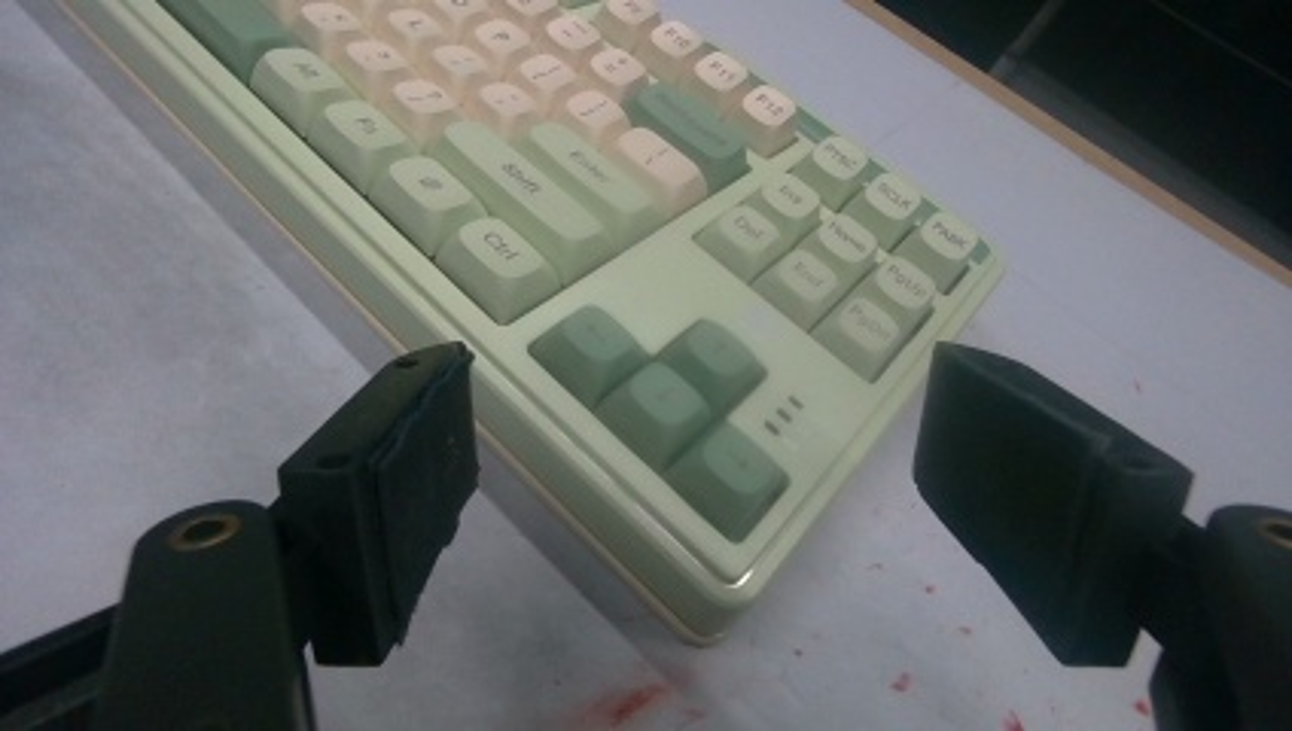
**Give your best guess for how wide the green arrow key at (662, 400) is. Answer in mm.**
19 mm, roughly.

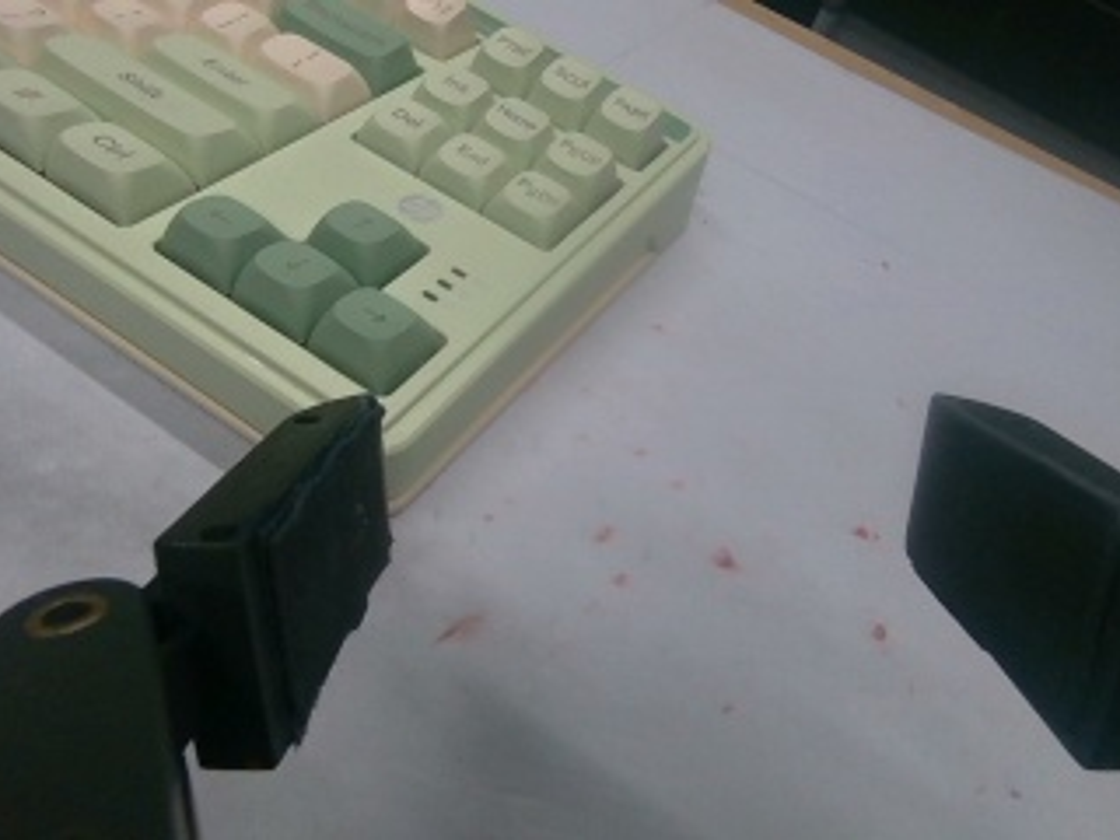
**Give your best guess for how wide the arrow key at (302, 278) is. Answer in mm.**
17 mm, roughly.

